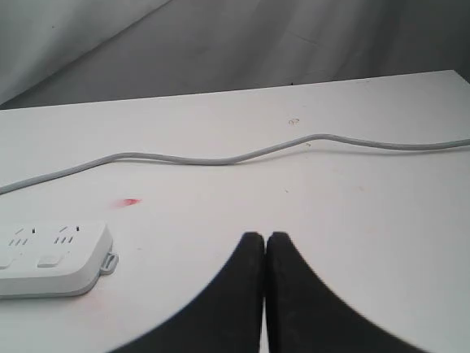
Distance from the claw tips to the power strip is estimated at two hundred eighty-four millimetres.
